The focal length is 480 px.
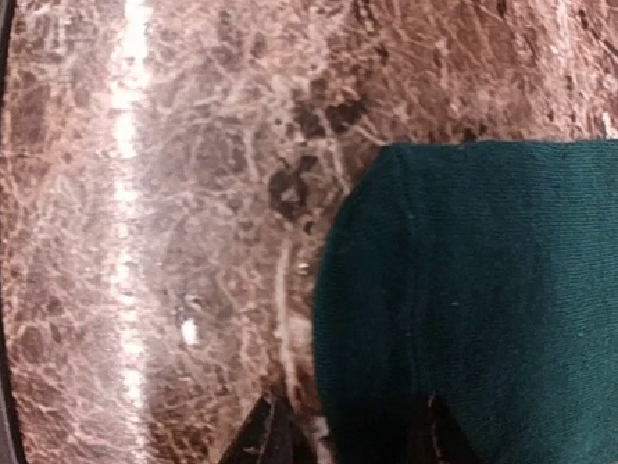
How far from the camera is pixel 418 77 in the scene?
92mm

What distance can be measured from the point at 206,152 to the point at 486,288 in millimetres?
62

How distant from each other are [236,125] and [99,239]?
35 mm

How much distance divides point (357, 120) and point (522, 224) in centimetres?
4.1

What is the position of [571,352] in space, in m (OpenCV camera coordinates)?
(0.059, 0.027, 0.093)

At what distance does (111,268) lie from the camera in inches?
3.45

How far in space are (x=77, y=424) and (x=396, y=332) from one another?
7.0cm

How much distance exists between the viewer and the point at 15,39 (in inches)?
3.29

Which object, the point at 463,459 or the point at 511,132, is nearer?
the point at 463,459

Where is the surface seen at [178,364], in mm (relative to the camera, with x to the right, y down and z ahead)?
(-26, 26, 89)

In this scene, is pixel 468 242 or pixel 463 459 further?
pixel 468 242

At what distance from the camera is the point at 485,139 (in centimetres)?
9.4

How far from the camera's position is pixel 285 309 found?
0.091 metres

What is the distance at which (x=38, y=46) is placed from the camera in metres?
0.084

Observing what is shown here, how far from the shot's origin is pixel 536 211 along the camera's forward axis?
0.093 meters

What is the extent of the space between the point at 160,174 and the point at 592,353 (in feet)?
0.333

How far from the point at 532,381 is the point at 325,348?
0.153 feet

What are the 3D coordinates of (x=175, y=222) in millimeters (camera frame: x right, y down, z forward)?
(-25, -2, 88)

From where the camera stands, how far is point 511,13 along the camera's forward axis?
3.68 inches

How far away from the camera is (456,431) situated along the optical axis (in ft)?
0.203

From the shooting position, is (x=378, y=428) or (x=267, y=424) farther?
(x=378, y=428)
